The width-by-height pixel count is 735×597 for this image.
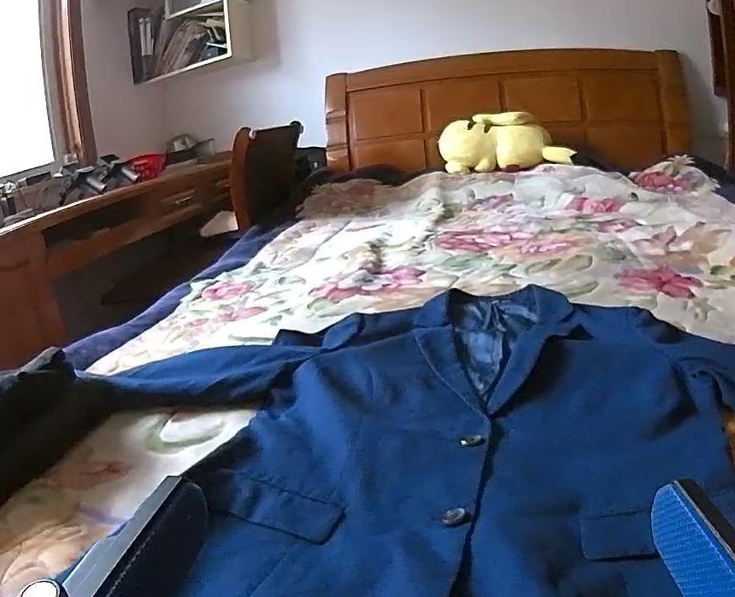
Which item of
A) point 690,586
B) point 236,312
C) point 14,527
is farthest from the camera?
point 236,312

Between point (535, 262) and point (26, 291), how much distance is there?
1223 mm

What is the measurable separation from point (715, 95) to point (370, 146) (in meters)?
1.422

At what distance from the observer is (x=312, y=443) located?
1.531 feet

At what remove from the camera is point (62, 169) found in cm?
166.9

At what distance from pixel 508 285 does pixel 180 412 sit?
541 mm

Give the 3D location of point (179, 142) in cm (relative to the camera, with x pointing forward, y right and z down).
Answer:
(228.9, -88.3, -72.6)

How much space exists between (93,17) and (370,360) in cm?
210.9

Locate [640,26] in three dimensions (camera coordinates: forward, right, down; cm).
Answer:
(168.7, 102.9, -110.2)

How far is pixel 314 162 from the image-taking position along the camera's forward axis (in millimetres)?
2072

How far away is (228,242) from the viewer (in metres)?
1.796

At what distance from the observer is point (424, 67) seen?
6.328ft

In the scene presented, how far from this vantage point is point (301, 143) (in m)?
2.223

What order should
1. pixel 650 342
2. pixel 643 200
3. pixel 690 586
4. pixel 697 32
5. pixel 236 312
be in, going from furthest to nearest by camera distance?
pixel 697 32, pixel 643 200, pixel 236 312, pixel 650 342, pixel 690 586

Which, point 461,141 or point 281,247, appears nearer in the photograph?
point 281,247

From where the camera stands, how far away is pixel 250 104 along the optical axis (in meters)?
2.227

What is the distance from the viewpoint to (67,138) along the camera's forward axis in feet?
5.933

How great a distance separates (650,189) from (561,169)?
0.300m

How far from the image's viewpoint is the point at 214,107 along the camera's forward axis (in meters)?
2.271

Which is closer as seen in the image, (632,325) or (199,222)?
(632,325)

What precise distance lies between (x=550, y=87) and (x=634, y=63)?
0.353 m

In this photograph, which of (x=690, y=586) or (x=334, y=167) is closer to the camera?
(x=690, y=586)

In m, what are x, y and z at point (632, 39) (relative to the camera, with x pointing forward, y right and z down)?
(1.716, 1.000, -1.043)
